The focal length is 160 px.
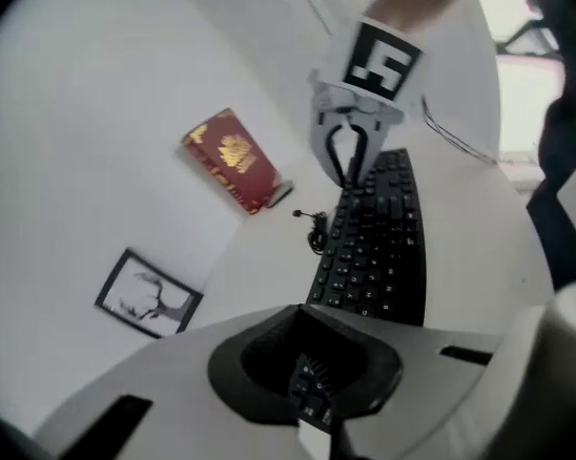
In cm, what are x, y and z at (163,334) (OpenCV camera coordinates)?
(-28.8, 24.4, 27.7)

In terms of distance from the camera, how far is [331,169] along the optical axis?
0.201 meters

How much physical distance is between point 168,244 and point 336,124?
413 mm

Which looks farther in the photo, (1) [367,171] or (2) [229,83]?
(2) [229,83]

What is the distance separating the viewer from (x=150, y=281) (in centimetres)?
28.1

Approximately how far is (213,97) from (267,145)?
25.9cm

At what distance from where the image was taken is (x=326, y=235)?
24.0 centimetres

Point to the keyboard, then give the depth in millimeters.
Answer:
(376, 241), 177 millimeters

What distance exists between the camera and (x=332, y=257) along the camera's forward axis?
7.88 inches

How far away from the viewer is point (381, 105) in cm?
13.3

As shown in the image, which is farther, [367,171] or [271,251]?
[271,251]

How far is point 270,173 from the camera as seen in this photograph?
1.605 feet

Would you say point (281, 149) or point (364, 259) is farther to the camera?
point (281, 149)

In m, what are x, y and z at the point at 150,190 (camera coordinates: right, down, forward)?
(-0.319, -0.088, 0.297)

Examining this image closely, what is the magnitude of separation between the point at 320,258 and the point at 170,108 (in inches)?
20.73

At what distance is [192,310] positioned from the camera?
0.333m

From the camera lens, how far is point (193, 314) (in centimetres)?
33.1

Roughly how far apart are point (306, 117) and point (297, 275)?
0.910 metres
